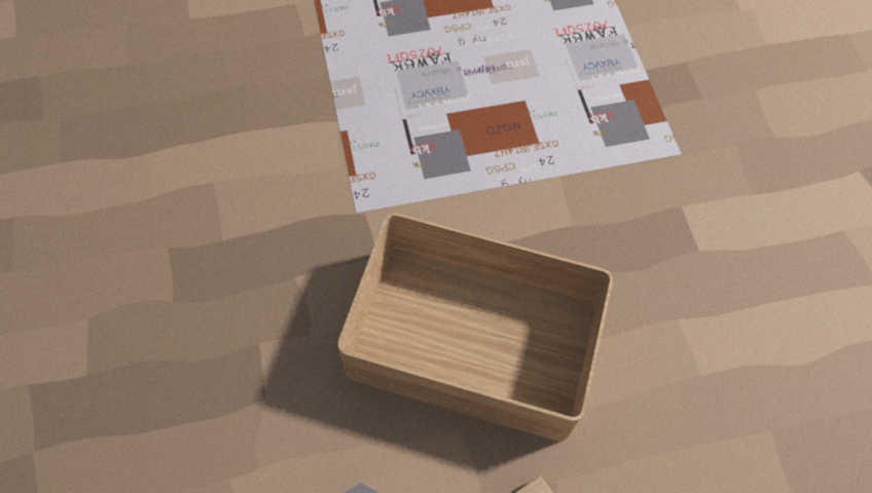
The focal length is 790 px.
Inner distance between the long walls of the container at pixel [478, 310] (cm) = 8.2
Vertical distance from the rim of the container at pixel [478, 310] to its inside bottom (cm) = 4.1
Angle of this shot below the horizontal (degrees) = 63
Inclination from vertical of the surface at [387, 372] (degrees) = 0
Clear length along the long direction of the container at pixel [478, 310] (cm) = 12.3
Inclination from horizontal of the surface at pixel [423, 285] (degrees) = 0
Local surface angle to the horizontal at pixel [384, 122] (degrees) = 0
